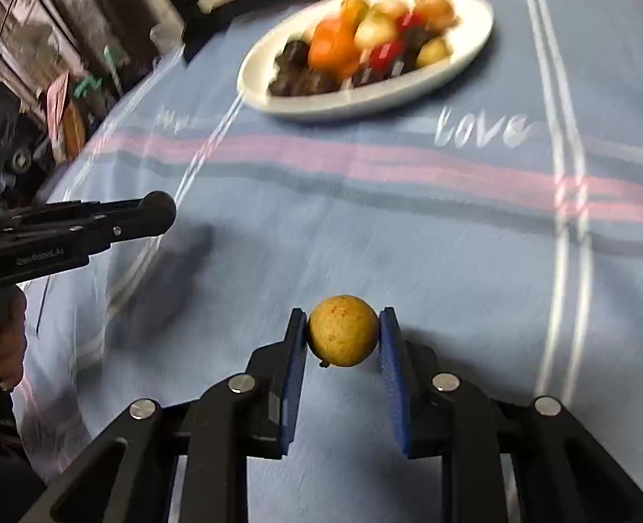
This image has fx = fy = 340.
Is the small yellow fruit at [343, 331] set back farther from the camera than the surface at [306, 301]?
no

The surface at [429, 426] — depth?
~6.8 centimetres

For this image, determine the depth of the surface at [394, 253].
~18.4 centimetres

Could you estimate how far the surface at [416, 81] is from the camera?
~20.3 centimetres

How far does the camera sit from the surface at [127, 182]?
~35.0 centimetres

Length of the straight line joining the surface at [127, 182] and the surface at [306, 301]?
~29.5 centimetres

